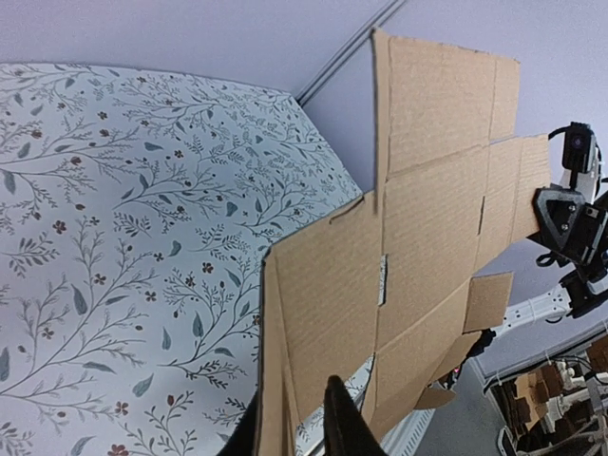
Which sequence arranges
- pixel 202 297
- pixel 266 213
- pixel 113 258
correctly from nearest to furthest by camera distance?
pixel 113 258 < pixel 202 297 < pixel 266 213

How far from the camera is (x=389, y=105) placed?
116 millimetres

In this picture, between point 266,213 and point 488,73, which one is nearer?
point 488,73

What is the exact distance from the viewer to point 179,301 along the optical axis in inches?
14.21

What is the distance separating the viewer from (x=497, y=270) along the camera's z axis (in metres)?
0.732

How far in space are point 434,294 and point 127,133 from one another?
470mm

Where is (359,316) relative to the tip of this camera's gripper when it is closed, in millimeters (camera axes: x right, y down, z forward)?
(27, -9, 51)

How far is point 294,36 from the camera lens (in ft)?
2.342

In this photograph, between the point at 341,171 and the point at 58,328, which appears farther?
the point at 341,171

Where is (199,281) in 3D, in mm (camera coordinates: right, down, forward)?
(-129, 75, 396)

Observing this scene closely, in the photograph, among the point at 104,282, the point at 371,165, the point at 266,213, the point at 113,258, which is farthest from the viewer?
the point at 371,165

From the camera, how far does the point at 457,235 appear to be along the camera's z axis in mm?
179

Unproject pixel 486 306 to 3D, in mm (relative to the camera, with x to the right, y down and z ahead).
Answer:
(153, 69, 232)

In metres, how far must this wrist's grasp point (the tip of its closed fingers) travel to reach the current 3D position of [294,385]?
0.029

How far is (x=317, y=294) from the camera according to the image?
11.8 centimetres

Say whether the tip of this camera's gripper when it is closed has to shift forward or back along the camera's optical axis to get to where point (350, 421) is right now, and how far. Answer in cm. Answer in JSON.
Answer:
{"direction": "back", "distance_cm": 1.9}

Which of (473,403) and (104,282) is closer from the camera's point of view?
(104,282)

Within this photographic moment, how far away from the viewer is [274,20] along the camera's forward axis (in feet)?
2.074

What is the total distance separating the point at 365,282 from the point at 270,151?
570mm

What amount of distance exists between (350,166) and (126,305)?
745 mm

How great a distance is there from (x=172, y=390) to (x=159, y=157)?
0.335m

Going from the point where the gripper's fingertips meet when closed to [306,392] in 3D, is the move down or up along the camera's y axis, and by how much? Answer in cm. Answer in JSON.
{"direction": "down", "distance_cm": 2.1}

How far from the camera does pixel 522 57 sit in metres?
0.595

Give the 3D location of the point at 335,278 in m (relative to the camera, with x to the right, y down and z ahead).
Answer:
(0.013, 0.022, 0.124)

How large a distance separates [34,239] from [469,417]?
2.965ft

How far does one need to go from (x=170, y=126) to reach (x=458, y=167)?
1.605ft

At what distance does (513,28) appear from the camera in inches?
23.11
